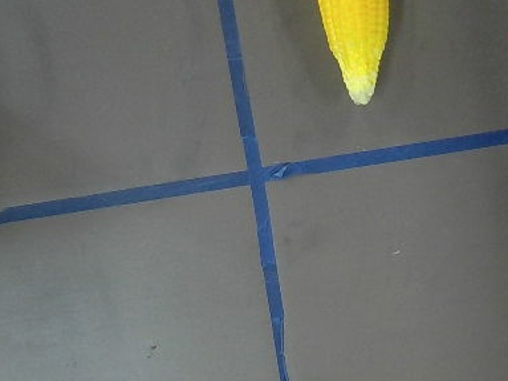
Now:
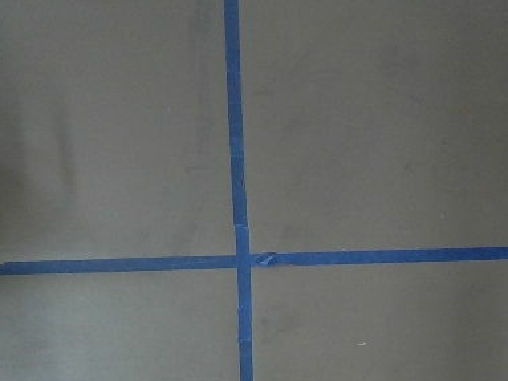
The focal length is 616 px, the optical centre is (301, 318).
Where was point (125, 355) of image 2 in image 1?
[144, 294]
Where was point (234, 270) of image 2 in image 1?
[247, 187]
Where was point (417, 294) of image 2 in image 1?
[449, 189]
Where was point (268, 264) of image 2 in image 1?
[283, 176]
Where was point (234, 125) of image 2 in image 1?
[227, 26]
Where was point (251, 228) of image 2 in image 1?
[260, 139]
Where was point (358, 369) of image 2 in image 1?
[395, 281]
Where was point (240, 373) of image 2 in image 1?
[268, 300]
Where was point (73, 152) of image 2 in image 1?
[60, 78]
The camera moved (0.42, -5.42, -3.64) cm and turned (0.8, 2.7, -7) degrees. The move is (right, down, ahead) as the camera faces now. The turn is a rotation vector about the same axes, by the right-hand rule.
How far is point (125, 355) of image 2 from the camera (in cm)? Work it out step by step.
Same point in image 1: (144, 294)
Lens distortion: small
Corrected for the turn = (144, 294) rotated by (-0.8, -2.7, 7) degrees = (117, 281)
Shift in y = 281 - 355 = -74 px
Pixels from centre = 281 - 318 = -37 px
Depth = (focal length · move down - pixels from centre · move ahead) / shift = (616 · (-5.42) - (-37) · (-3.64)) / (-74) = (-3338.72 - 134.68) / (-74) = -3473.4 / (-74) = 46.9 cm
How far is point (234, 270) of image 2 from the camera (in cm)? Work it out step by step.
Same point in image 1: (247, 187)
Lens distortion: small
Corrected for the turn = (247, 187) rotated by (-0.8, -2.7, 7) degrees = (234, 188)
Shift in y = 188 - 270 = -82 px
Pixels from centre = 188 - 318 = -130 px
Depth = (focal length · move down - pixels from centre · move ahead) / shift = (616 · (-5.42) - (-130) · (-3.64)) / (-82) = (-3338.72 - 473.2) / (-82) = -3811.92 / (-82) = 46.5 cm
